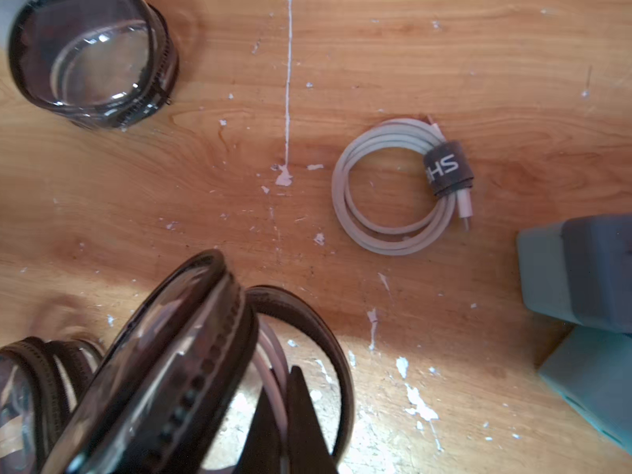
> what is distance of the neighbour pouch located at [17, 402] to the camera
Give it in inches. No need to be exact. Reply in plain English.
The camera is separated from the neighbour pouch located at [17, 402] by 5 inches.
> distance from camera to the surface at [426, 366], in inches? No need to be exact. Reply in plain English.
In camera coordinates, the surface at [426, 366] has a depth of 6 inches.
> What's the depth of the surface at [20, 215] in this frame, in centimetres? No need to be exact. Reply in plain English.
The surface at [20, 215] appears at a camera distance of 18 centimetres.
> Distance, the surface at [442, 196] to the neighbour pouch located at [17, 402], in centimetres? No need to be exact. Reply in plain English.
In the real scene, the surface at [442, 196] and the neighbour pouch located at [17, 402] are separated by 26 centimetres, point to point.
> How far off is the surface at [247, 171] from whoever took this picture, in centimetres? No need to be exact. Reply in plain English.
Relative to the camera, the surface at [247, 171] sits at a depth of 17 centimetres.
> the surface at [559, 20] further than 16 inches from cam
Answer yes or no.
no
